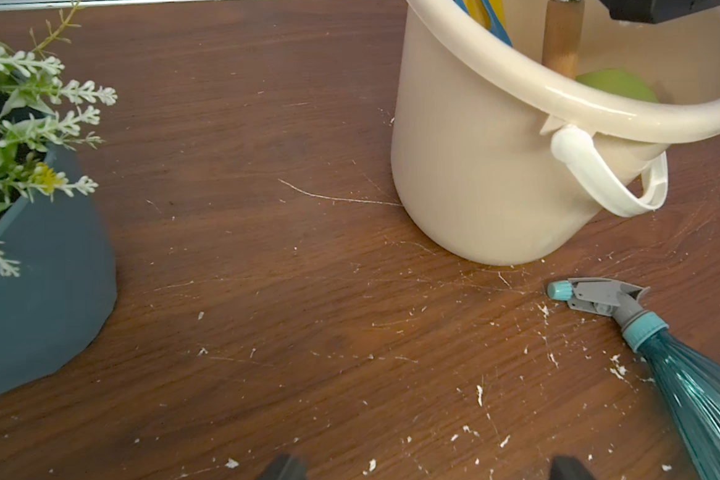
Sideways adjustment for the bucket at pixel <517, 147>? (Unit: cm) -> Right by 5.1 cm
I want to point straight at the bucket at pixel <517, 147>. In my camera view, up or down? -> Up
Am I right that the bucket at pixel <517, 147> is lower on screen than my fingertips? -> No
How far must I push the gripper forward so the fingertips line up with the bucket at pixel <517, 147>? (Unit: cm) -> About 14.9 cm
